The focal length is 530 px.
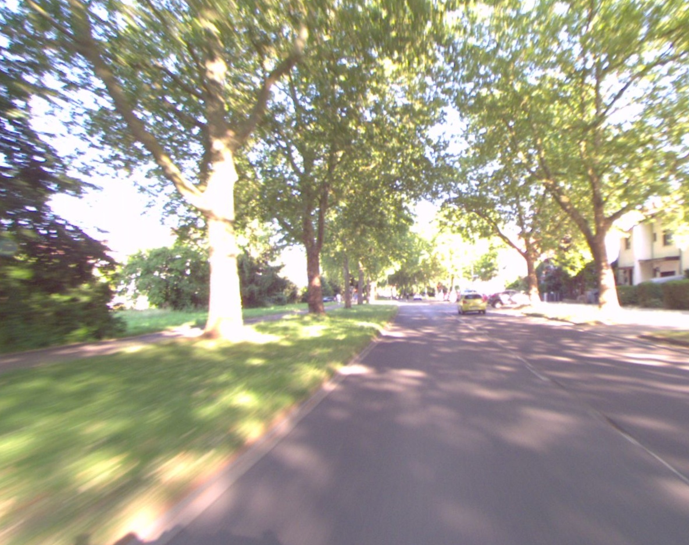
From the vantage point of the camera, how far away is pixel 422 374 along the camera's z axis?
10479 mm

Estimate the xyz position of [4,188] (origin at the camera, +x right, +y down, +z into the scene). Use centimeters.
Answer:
(-961, -238, 1759)

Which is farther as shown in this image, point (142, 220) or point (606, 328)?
point (142, 220)

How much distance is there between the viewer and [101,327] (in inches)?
782

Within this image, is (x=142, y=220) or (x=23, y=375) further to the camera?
(x=142, y=220)

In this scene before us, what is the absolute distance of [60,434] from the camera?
647 centimetres

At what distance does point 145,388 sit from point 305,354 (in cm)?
470

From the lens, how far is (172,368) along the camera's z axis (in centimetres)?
1182

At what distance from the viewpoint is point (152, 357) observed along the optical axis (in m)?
13.6

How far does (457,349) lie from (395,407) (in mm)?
7629

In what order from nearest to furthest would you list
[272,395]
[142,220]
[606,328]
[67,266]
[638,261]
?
[272,395] < [606,328] < [67,266] < [142,220] < [638,261]

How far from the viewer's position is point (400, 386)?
9.26 metres

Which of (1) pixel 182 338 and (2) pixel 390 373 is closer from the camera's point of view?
(2) pixel 390 373

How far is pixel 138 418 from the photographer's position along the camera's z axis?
7.18 m

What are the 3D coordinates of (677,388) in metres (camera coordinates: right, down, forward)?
(5.41, 1.85, 7.66)

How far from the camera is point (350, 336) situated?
1783 centimetres

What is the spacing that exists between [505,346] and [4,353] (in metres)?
13.0

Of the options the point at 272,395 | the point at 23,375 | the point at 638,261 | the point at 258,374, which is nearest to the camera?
the point at 272,395

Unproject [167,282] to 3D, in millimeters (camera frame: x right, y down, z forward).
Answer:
(-15467, 1046, 52136)

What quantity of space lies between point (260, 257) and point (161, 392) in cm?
5907

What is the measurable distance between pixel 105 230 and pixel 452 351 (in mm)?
14770

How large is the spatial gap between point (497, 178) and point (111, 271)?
916 inches

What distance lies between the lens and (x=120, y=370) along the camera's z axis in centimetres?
1170
